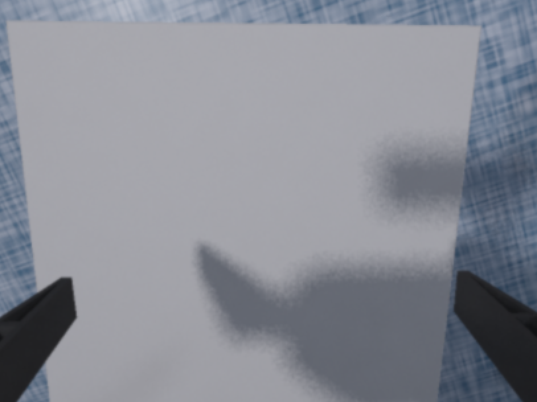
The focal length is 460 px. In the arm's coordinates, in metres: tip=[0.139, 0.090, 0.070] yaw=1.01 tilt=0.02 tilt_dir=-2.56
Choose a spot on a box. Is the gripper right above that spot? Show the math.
Box: pixel (246, 216)
Spot straight below the gripper: (266, 212)
Offset right in the image: about -0.009 m
Offset up in the image: about -0.002 m
Image right, in the arm's axes = (cos(yaw), sin(yaw)) = (cos(1.01), sin(1.01)) = (0.532, 0.847)
Image up, in the arm's axes = (-sin(yaw), cos(yaw)) = (-0.847, 0.532)
Move = offset right * image right + offset up * image up = -0.009 * (0.532, 0.847) + (-0.002) * (-0.847, 0.532) = (-0.003, -0.009) m
Target = tip + move = (0.139, 0.090) + (-0.003, -0.009) = (0.136, 0.081) m
Distance to move = sqrt((-0.003)^2 + (-0.009)^2) = 0.009 m
Lined up (within 0.02 m)? 0.009 < 0.02, so yes
